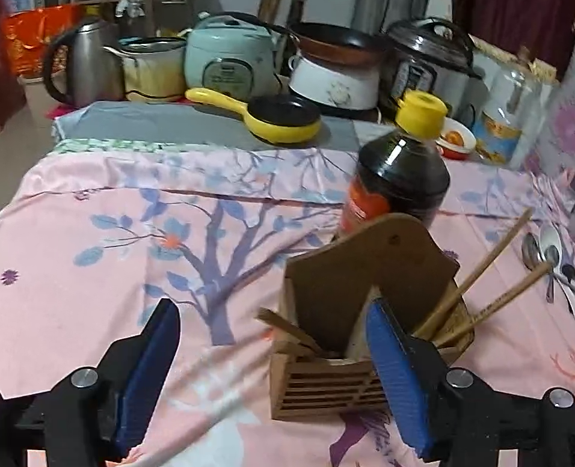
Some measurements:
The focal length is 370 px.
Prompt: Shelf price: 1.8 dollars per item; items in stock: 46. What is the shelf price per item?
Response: 1.8 dollars

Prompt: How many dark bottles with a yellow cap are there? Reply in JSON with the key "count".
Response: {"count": 1}

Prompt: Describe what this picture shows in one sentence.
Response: A gripper reaches toward a brown wooden holder with utensils in it, on a pink patterned cloth with a dark bottle behind it and pots and pans in the background.

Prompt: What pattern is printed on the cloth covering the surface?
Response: It has a print of trees with branches and leaves.

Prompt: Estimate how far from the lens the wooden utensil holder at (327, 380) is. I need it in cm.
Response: About 26.6 cm

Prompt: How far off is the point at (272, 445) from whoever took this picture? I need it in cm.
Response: About 29.6 cm

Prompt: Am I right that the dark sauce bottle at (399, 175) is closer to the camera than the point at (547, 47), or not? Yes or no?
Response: Yes

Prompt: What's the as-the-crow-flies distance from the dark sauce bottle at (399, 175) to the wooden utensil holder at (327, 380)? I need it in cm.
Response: About 16.0 cm

